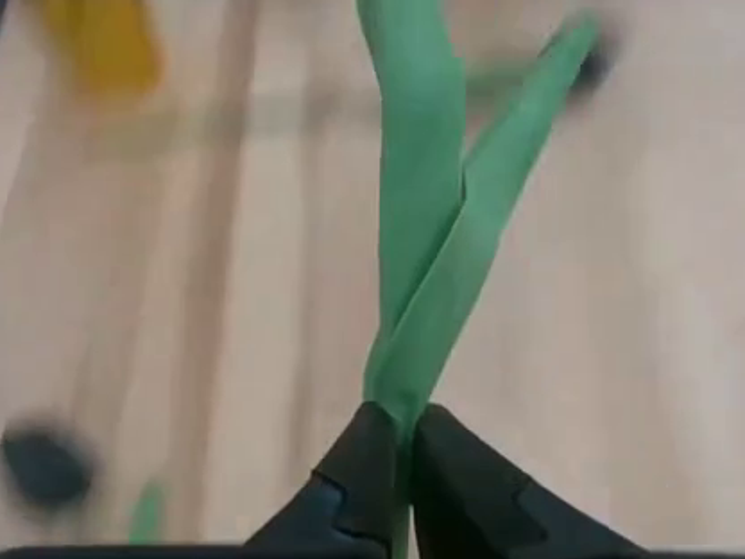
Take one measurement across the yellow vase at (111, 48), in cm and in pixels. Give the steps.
Physical size ~ 5.7 cm
Opposite edges: (59, 48), (158, 48)
Size in the image = 158 - 59 = 99 px
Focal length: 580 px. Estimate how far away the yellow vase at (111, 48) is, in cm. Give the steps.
Distance = focal length * physical size / size in the image = 580 * 5.7 / 99 = 33.4 cm
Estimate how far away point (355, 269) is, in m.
0.325
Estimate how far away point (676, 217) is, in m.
0.336
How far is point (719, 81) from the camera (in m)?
0.379
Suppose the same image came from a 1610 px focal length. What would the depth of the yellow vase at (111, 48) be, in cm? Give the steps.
Distance = focal length * physical size / size in the image = 1610 * 5.7 / 99 = 92.7 cm
